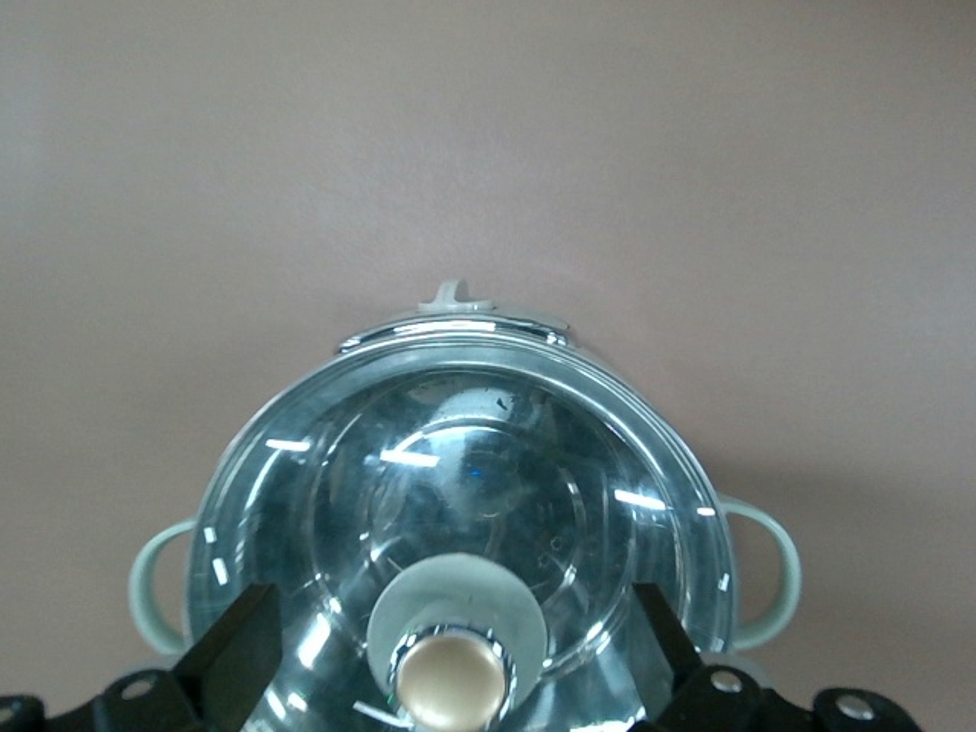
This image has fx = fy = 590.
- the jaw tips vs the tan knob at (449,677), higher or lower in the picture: Higher.
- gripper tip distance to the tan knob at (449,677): 6 cm.
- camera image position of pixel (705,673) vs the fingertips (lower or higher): Lower.
